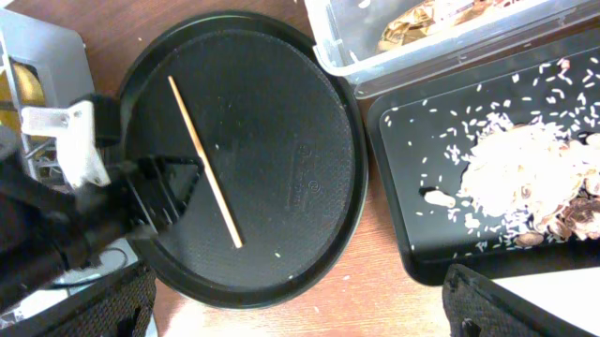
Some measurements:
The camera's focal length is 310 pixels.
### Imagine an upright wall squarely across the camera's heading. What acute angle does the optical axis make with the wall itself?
About 19 degrees

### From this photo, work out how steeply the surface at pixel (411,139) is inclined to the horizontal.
About 1 degree

